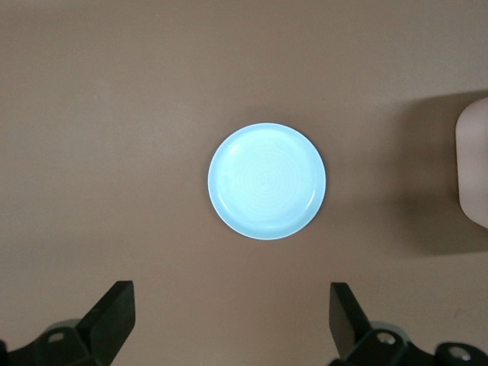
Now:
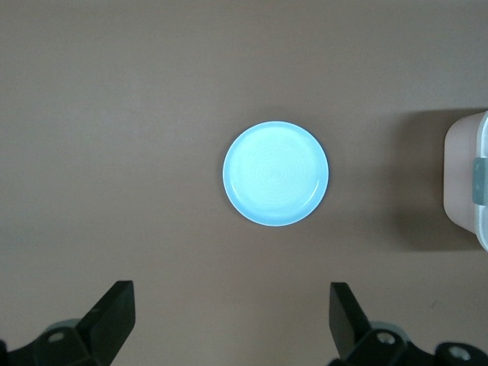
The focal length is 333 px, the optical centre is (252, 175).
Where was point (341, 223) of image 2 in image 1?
[344, 230]
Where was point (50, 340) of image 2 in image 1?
on the gripper
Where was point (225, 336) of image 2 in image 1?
[226, 362]
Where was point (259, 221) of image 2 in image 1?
[252, 235]
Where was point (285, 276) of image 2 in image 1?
[286, 293]
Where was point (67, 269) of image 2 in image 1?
[50, 300]
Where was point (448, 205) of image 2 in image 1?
[465, 203]
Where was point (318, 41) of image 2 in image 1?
[302, 29]
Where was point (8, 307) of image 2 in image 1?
out of view
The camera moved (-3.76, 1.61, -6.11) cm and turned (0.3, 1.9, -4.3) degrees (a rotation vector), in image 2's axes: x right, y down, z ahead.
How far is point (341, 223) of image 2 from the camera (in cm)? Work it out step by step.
Same point in image 1: (344, 230)
Lens distortion: small
With the camera's turn undone = (344, 230) rotated by (-0.3, -1.9, 4.3) degrees = (328, 238)
Parallax in y = 238 - 223 = 15 px
Pixels from centre = 238 - 175 = 63 px
Depth = (focal length · move down - pixels from centre · move ahead) / parallax = (333 · 1.61 - 63 · (-6.11)) / 15 = (536.13 - (-384.93)) / 15 = 921.06 / 15 = 61.4 cm
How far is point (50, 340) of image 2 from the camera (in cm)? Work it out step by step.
Same point in image 1: it moves with the camera, so can't triangulate
Depth ≈ 10.2 cm
